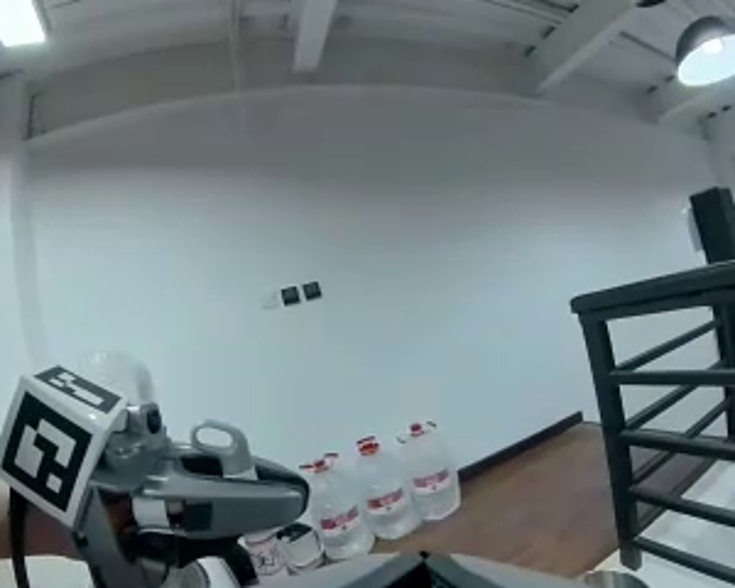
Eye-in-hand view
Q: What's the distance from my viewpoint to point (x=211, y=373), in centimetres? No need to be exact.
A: 183cm.
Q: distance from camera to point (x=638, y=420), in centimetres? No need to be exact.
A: 85cm.
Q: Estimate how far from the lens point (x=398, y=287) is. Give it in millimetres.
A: 2148mm.
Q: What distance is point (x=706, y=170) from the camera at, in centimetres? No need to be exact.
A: 347cm.
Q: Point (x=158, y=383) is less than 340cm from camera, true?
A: Yep.
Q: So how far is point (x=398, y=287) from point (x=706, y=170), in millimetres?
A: 4466mm.
